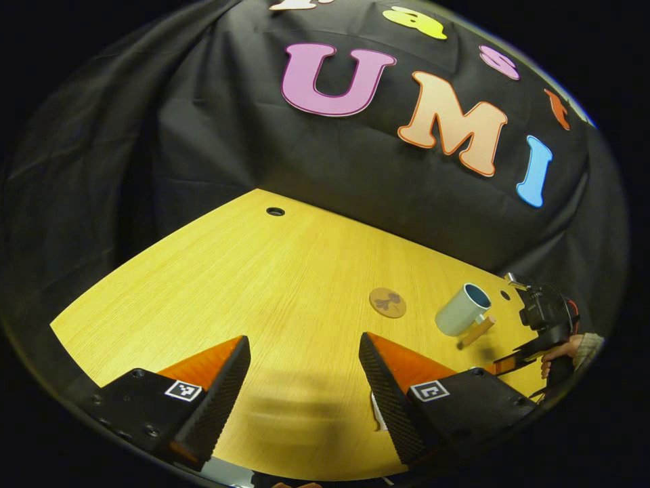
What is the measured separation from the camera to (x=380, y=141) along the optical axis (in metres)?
0.524

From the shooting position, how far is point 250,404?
0.557 ft

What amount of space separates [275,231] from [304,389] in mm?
388

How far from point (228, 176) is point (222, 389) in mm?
675

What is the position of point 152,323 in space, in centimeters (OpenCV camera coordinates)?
(-22.8, 12.0, 20.2)

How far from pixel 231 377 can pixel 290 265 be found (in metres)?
0.323

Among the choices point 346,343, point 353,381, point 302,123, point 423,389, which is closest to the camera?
point 423,389

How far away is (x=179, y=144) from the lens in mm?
501

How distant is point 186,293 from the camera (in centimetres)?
27.3

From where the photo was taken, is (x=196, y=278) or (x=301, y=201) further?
(x=301, y=201)

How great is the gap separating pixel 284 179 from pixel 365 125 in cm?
31.1

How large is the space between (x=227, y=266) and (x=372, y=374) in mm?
323

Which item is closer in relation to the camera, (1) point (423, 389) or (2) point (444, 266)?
(1) point (423, 389)

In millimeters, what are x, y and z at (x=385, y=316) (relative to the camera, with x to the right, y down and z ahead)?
(112, 148, 365)

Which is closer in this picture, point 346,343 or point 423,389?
point 423,389

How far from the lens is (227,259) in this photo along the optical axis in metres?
0.368

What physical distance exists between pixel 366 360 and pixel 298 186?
2.016ft

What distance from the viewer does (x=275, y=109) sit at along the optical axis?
502 mm

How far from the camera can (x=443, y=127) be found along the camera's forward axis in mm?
458

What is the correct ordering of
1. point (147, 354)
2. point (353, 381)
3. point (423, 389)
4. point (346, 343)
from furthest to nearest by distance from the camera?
point (346, 343)
point (353, 381)
point (147, 354)
point (423, 389)

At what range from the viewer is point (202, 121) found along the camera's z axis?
483 mm

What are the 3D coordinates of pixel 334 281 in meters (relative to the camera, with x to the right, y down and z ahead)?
(0.018, 0.081, 0.407)

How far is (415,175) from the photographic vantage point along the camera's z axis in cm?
56.5
